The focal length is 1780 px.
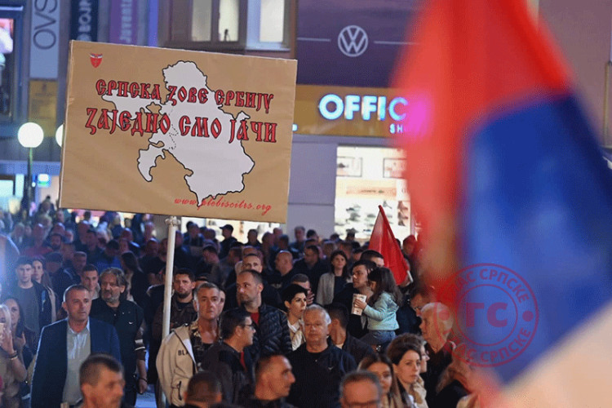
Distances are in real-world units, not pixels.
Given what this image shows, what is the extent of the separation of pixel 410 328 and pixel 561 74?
12061mm

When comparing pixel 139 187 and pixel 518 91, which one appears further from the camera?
pixel 139 187

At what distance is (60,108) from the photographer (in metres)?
67.1

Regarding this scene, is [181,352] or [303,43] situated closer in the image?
[181,352]

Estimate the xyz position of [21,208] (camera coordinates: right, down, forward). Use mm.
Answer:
(-7294, 115, 45614)

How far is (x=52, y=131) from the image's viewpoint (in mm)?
66541

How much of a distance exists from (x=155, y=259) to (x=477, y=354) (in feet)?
62.5

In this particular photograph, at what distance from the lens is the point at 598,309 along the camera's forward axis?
6.74m

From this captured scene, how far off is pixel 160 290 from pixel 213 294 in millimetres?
5124

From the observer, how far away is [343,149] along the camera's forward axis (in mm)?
45639

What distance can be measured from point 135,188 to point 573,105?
253 inches

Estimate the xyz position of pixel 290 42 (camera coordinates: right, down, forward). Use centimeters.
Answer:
(-41, -417, 4574)

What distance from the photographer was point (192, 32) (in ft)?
156

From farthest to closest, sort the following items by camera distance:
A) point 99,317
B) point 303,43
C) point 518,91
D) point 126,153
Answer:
point 303,43, point 99,317, point 126,153, point 518,91

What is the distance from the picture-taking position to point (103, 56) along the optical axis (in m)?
13.0

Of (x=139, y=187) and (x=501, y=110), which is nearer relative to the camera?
(x=501, y=110)

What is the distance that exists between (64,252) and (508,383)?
20.0 m

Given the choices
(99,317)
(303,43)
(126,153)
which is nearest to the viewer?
(126,153)

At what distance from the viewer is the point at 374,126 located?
45284 millimetres

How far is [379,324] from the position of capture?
57.2 ft

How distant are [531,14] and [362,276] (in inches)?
435

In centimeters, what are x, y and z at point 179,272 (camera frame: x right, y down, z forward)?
(-123, 67, 1721)

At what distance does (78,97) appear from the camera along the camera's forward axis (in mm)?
13004
